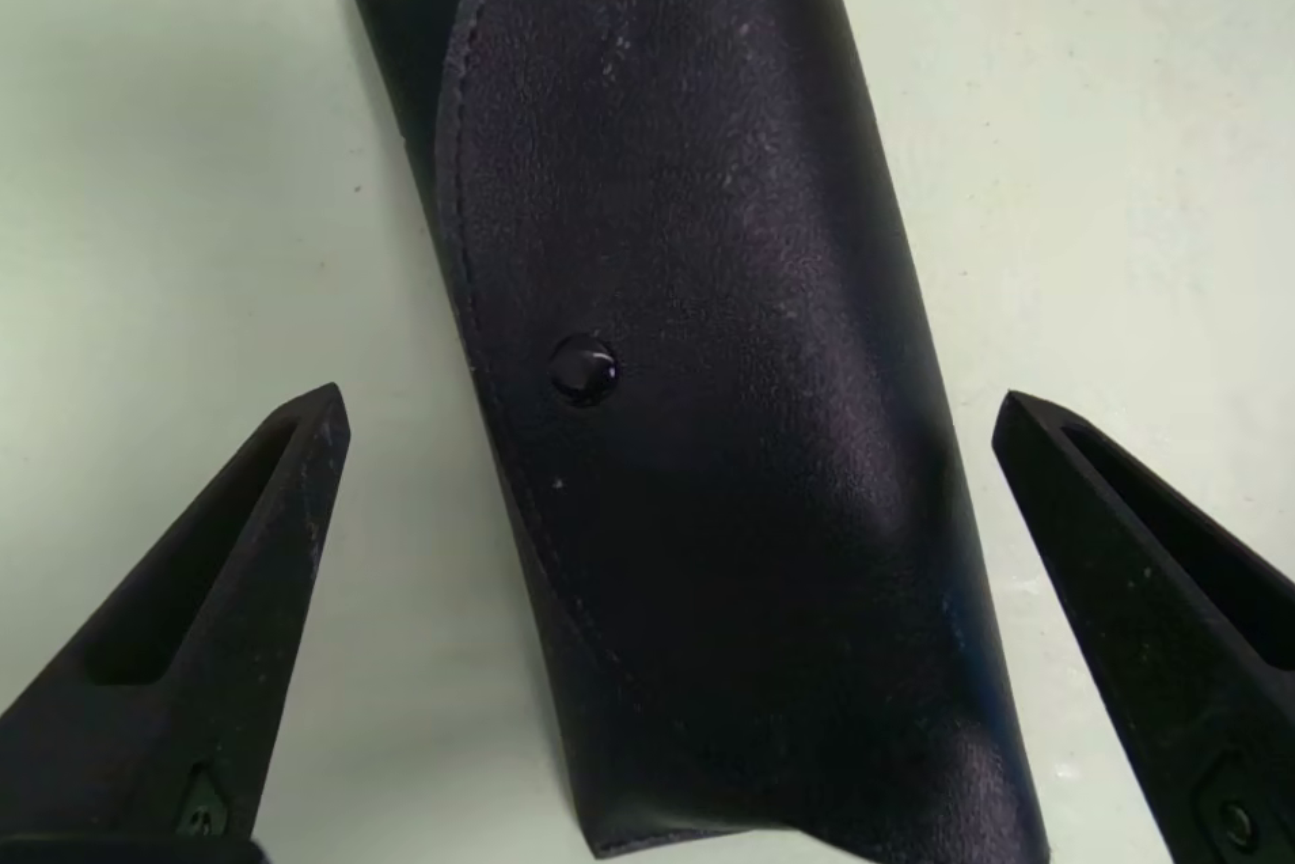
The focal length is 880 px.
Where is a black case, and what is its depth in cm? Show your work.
Location: (626, 84)
Opposite edges: (498, 467), (933, 350)
Apparent span = √((933 − 498)² + (467 − 350)²) = 450 px
True span ≈ 6.6 cm
Distance = focal length × true span ÷ apparent span = 880 × 6.6 ÷ 450 = 12.9 cm
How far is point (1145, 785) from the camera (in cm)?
9.1
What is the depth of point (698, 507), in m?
0.12
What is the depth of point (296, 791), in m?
0.16
